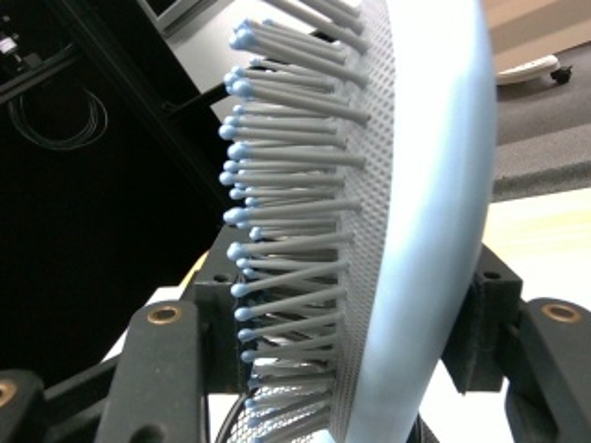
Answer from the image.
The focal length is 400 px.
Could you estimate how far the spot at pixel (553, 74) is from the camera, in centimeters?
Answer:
149.9 centimeters
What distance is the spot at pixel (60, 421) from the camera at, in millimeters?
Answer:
65 millimeters
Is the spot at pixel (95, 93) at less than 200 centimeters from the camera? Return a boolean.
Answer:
true
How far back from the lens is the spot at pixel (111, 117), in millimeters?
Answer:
1344 millimeters
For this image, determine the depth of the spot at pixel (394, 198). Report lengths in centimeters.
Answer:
6.3 centimeters
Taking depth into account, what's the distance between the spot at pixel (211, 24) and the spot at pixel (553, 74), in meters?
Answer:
1.281 meters
